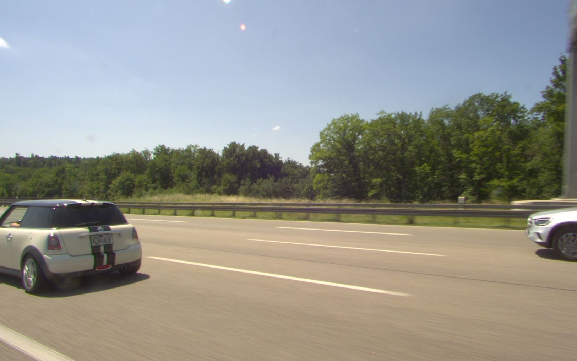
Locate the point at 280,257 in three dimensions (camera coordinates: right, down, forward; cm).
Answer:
(-18, 176, 831)

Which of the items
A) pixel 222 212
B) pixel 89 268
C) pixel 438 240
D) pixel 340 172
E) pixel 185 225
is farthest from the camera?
pixel 340 172

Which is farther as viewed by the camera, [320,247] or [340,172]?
[340,172]

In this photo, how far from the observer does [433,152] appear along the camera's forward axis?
5387cm

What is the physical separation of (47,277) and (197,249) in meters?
4.53

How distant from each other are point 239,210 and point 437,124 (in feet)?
160

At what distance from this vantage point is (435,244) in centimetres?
1011

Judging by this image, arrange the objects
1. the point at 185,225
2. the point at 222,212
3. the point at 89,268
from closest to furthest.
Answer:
the point at 89,268
the point at 185,225
the point at 222,212

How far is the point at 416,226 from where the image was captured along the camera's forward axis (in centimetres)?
1609

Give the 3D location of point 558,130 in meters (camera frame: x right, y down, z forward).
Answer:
(31.09, -5.57, 38.72)

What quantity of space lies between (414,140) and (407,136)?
105 inches

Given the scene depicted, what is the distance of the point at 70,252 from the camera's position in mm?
4867

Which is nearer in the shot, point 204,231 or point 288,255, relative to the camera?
point 288,255

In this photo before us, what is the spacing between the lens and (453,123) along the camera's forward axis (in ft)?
167

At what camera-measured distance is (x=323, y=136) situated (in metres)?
63.0

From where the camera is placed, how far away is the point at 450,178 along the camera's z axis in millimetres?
56390

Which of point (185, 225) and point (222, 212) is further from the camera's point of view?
point (222, 212)

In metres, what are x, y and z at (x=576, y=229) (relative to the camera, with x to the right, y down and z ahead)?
(6.33, 1.03, 7.30)

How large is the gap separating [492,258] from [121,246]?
7710 mm

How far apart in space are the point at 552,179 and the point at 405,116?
20.9 meters

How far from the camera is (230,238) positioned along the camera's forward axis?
463 inches

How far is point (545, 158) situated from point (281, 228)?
4355 cm

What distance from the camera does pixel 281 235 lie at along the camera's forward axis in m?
12.8
